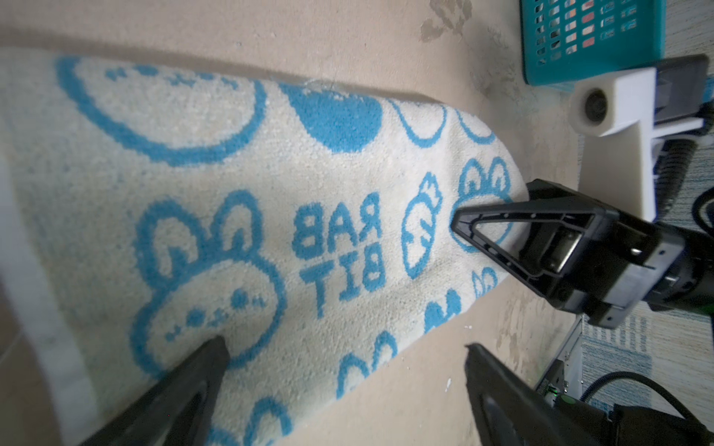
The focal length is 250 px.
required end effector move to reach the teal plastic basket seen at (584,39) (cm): right by 25, then up by 12, then forward by 23
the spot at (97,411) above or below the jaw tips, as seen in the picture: below
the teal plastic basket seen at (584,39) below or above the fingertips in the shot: above
